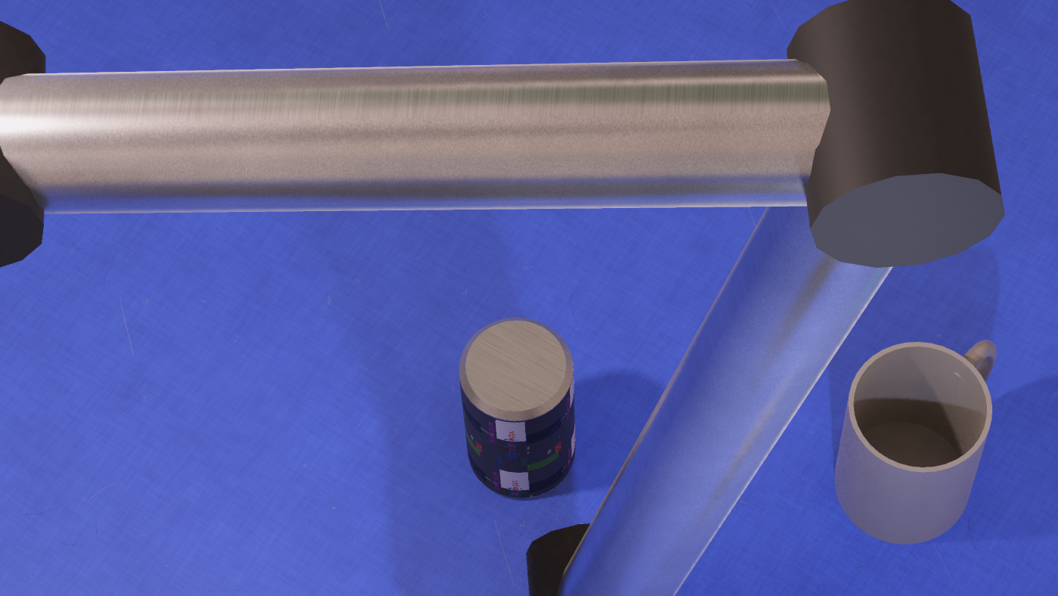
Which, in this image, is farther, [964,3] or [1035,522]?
[964,3]

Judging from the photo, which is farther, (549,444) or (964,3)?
(964,3)

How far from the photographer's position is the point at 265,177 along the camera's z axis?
1.065 metres

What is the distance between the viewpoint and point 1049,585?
164.4 cm

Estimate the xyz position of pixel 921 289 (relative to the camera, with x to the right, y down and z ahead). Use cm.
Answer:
(24.7, -0.5, 173.6)

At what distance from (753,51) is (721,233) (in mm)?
138

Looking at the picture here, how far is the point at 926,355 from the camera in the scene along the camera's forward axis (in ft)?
5.268

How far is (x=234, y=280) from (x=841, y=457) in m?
0.405

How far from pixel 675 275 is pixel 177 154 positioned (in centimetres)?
71.8

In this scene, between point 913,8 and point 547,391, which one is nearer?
point 913,8

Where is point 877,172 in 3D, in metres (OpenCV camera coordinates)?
(0.127, -0.046, 1.001)

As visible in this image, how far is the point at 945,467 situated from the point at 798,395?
15.39 inches

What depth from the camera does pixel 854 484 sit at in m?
1.624

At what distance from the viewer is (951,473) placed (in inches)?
61.91

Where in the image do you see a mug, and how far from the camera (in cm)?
[914,428], 168.8 cm

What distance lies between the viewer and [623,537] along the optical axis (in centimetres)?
134.8

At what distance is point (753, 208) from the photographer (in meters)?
1.766

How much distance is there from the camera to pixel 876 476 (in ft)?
5.209
